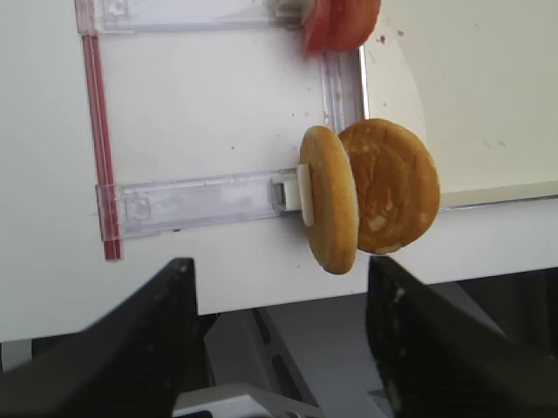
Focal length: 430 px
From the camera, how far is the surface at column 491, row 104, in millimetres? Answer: 340 mm
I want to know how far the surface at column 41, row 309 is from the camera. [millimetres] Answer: 293 mm
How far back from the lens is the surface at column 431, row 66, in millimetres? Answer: 331 mm
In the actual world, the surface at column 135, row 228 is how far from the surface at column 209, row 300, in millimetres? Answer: 74 mm
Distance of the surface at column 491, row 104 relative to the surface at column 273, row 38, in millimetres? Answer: 179 mm
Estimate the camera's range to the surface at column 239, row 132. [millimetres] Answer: 311 mm
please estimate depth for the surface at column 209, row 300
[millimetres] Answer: 312 mm
